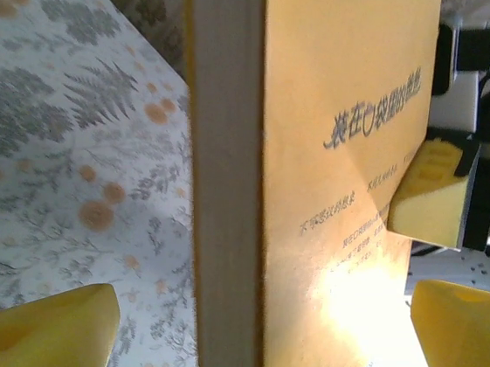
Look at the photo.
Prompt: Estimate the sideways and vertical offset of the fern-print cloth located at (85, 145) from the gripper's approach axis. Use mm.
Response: The gripper should go 224 mm left and 84 mm down.

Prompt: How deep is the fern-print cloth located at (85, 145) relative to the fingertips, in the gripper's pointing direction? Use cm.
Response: Close to 33.0 cm.

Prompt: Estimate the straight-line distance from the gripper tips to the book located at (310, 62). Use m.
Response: Roughly 0.062 m.

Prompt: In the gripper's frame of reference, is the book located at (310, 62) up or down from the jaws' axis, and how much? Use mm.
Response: The TCP, moving up or down in the gripper's frame to center on the book located at (310, 62), needs to go 61 mm up.

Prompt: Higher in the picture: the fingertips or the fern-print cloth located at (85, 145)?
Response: The fern-print cloth located at (85, 145) is higher in the picture.

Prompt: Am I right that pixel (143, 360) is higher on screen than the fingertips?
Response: No.

